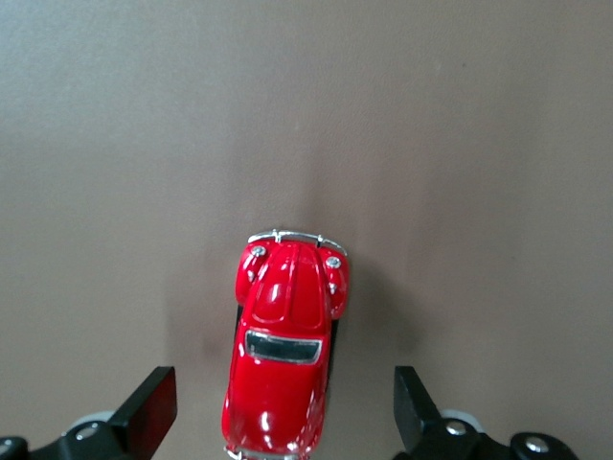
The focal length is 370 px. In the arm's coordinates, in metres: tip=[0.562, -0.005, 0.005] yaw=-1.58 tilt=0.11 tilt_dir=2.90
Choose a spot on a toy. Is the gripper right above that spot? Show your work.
Toy: pixel (283, 355)
Spot straight below the gripper: (286, 374)
Offset right in the picture ≈ 0.002 m
Offset up in the picture ≈ 0.023 m
Picture right, in the arm's axes = (cos(yaw), sin(yaw)) = (cos(-1.58), sin(-1.58)) = (-0.009, -1.000)
Picture up, in the arm's axes = (-sin(yaw), cos(yaw)) = (1.000, -0.009)
Move = offset right × picture right + offset up × picture up = 0.002 × (-0.009, -1.000) + 0.023 × (1.000, -0.009) = (0.023, -0.002) m
Goal = tip + move = (0.562, -0.005) + (0.023, -0.002) = (0.585, -0.007) m
Length of the move = √(0.023² + (-0.002)²) = 0.023 m
Lined up (within 0.02 m)? 0.023 ≥ 0.02, so no
